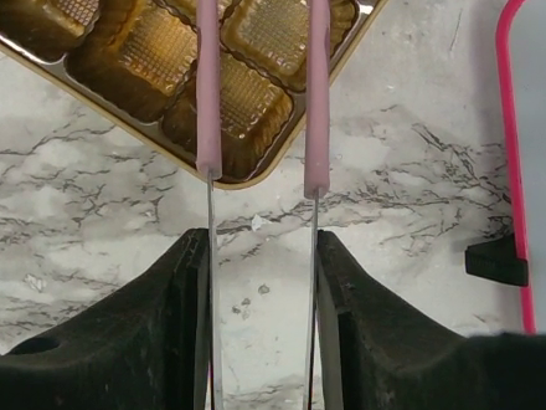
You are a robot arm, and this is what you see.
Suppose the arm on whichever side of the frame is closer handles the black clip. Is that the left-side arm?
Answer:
no
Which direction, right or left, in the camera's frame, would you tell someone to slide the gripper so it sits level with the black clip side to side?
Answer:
right
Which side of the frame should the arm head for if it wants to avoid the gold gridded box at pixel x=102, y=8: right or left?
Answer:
right
